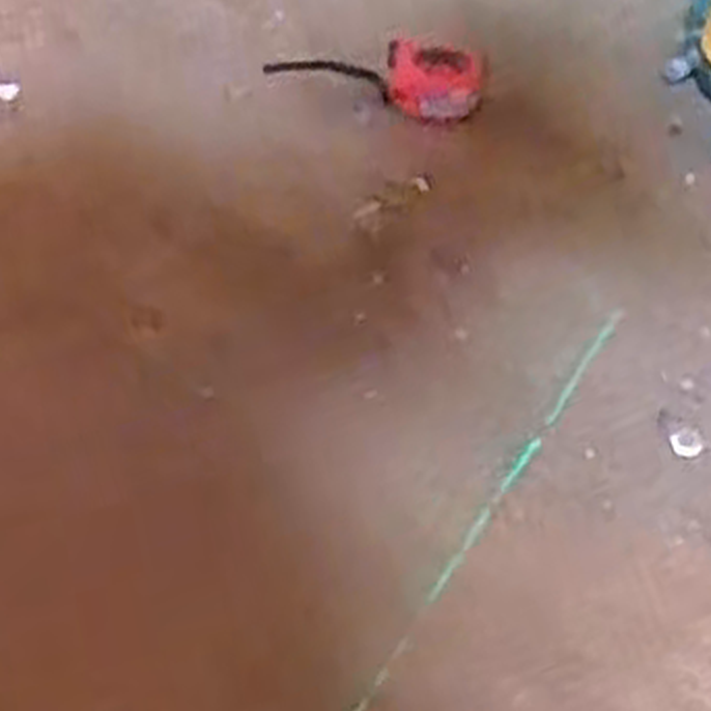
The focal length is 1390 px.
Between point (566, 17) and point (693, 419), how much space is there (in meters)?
0.457

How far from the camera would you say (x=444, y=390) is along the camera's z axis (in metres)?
0.809

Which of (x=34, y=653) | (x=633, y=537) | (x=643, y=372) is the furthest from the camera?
(x=643, y=372)

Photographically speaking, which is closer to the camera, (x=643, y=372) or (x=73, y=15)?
(x=643, y=372)

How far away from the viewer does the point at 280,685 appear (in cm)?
66.8

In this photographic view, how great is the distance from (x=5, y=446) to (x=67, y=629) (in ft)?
0.412

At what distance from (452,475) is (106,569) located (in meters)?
0.192

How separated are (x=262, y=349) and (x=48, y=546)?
18.0 centimetres

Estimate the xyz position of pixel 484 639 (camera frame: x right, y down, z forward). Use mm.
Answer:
(64, 140, 695)

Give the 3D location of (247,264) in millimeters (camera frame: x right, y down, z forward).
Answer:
(-68, -58, 875)

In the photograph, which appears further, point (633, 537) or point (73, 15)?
point (73, 15)

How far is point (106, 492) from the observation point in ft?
2.414

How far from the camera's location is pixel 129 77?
101.4 centimetres

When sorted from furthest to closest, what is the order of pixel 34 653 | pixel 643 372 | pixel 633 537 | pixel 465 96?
pixel 465 96 → pixel 643 372 → pixel 633 537 → pixel 34 653

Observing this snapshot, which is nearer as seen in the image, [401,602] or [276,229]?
[401,602]

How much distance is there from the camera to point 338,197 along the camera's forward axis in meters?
0.918

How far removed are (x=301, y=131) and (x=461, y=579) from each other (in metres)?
0.376

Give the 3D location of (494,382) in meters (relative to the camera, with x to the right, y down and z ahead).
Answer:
(0.082, 0.016, 0.819)

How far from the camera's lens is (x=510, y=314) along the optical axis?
86.1 centimetres

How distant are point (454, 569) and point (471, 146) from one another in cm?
35.2

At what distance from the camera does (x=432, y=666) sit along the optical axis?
0.684 m

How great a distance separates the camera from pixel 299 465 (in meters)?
0.758

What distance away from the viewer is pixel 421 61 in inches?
38.68
